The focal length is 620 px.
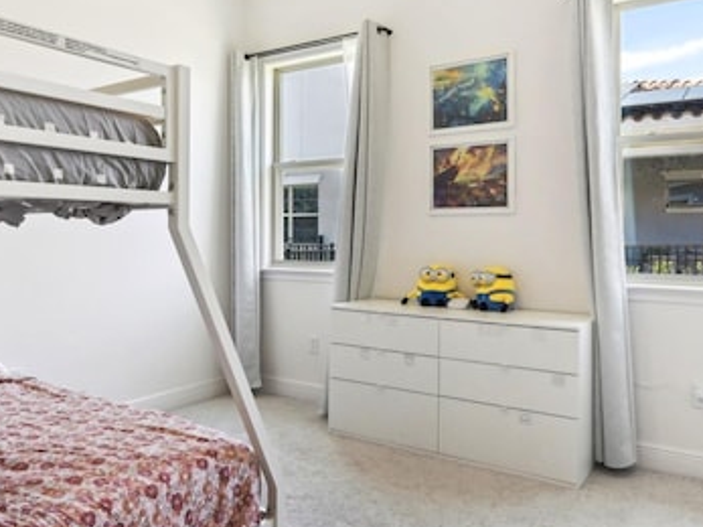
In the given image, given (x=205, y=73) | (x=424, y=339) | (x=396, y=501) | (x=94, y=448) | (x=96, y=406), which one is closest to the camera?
(x=94, y=448)

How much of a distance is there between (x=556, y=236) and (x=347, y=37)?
172 cm

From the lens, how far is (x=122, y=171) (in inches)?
63.4

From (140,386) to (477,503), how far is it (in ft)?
7.06

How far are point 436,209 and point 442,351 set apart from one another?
895 mm

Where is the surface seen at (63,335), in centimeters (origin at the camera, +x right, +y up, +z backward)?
(-155, -38, -339)

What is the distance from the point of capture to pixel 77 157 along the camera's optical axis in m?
1.50

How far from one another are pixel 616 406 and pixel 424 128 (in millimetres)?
1802

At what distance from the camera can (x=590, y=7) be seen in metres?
2.85

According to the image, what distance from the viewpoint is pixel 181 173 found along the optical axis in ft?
5.61

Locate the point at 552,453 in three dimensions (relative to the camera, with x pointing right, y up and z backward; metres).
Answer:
(0.89, -0.84, -2.78)

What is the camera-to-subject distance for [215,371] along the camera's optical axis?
4.21m

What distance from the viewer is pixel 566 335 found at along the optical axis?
2.75 metres

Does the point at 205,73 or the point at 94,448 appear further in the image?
the point at 205,73

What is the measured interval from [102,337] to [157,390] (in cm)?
51

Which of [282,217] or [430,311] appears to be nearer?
[430,311]

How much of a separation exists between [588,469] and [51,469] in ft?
7.46

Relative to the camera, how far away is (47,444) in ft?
5.88

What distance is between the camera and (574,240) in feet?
10.2

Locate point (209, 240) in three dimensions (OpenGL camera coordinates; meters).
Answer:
(-0.94, 0.16, -4.14)

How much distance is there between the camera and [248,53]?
4172mm

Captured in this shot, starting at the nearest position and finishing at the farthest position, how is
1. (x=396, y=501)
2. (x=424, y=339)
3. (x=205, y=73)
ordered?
(x=396, y=501) → (x=424, y=339) → (x=205, y=73)

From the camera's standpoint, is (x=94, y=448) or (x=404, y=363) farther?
(x=404, y=363)
